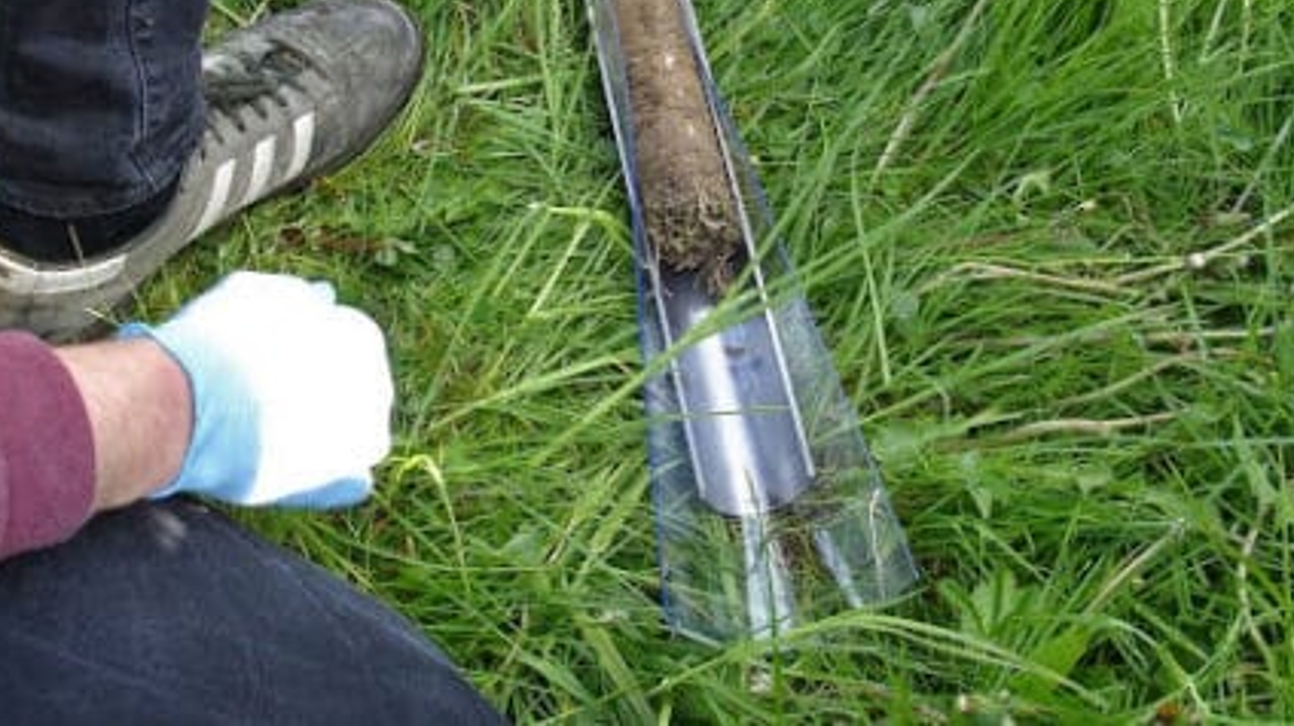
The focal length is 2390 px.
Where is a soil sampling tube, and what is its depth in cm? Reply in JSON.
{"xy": [721, 315], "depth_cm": 120.7}
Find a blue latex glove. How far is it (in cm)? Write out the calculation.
Location: (279, 391)
Opposite edges: (218, 285), (346, 504)
Size in pixels = √((346 − 218)² + (504 − 285)²) = 254 px
True size ≈ 11.8 cm
Distance from the camera = focal length × true size ÷ size in pixels = 2390 × 11.8 ÷ 254 = 111.0 cm
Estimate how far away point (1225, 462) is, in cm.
118.0
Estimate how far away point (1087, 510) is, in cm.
115.7
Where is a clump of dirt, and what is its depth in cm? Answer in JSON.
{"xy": [675, 138], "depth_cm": 125.9}
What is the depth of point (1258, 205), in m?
1.28
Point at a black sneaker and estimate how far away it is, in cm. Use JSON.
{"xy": [233, 169], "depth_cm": 121.1}
